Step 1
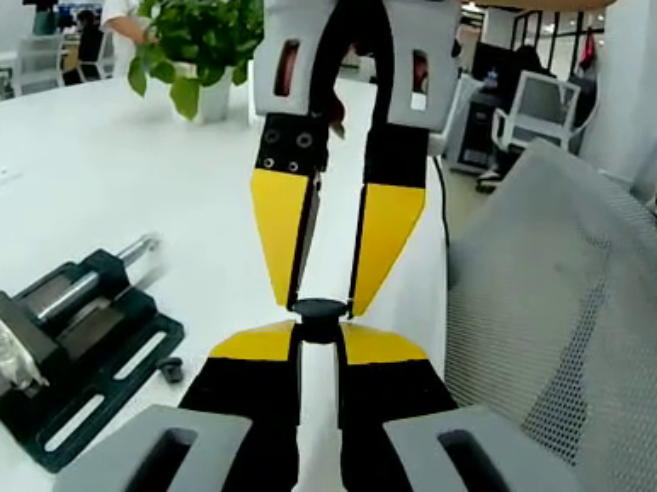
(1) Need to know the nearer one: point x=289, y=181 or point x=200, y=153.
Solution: point x=289, y=181
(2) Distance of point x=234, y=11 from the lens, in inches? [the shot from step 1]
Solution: 23.1
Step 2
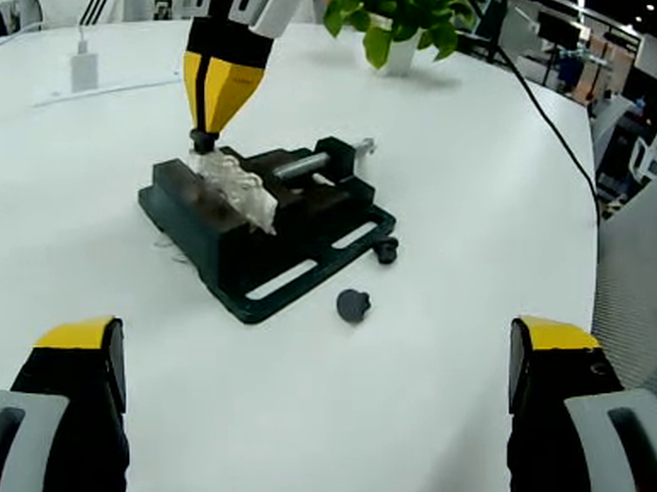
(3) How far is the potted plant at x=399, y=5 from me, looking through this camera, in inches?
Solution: 23.9
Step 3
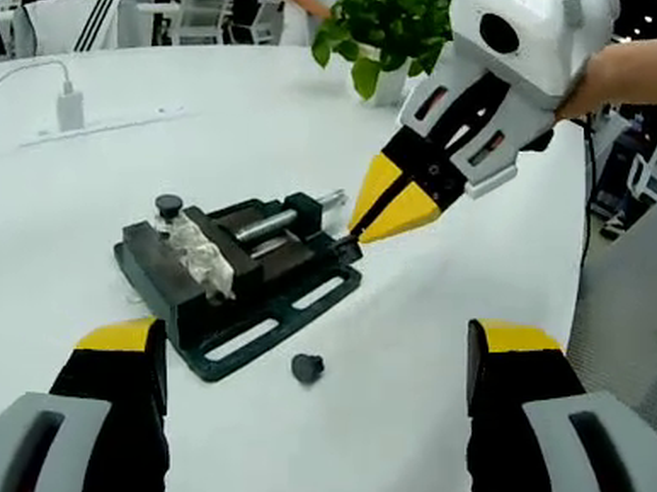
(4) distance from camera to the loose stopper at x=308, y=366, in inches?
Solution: 8.1
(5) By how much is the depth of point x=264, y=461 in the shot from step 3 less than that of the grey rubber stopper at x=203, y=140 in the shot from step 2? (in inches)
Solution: 1.5
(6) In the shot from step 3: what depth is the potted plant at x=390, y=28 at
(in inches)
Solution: 24.7
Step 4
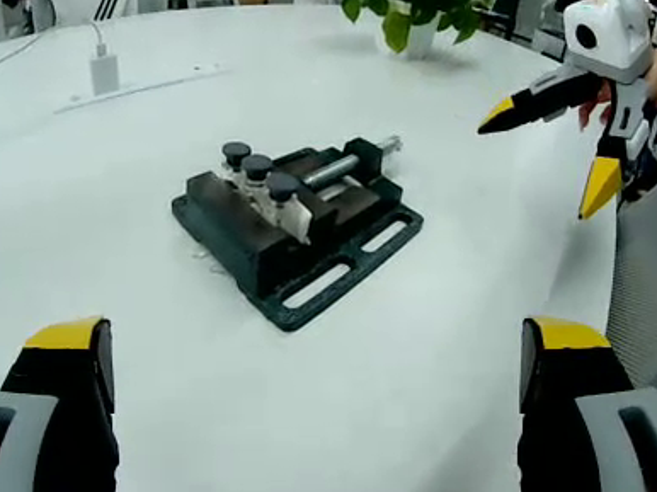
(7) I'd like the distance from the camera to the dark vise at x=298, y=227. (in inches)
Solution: 8.1
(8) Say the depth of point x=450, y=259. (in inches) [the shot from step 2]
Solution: 11.1
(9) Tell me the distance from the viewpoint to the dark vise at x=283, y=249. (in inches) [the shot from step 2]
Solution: 8.9
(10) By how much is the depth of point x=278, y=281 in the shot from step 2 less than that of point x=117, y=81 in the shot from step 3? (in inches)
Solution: 15.0
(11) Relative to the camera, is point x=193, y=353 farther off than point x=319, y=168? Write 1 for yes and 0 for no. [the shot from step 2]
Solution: 0
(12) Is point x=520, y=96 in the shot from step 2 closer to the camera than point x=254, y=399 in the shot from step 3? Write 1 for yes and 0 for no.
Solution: 0
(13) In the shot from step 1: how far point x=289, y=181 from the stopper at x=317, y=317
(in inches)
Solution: 1.9
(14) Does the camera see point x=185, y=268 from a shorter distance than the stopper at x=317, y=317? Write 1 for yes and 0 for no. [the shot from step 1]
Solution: 0
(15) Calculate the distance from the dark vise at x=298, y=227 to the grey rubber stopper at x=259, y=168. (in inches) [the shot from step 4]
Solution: 1.7
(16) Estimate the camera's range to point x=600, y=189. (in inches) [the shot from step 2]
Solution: 96.4
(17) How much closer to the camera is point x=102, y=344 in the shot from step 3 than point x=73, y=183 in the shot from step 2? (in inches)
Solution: 6.3
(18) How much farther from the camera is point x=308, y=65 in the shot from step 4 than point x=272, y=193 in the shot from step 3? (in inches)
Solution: 8.0
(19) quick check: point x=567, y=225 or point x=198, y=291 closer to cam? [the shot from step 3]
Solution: point x=198, y=291
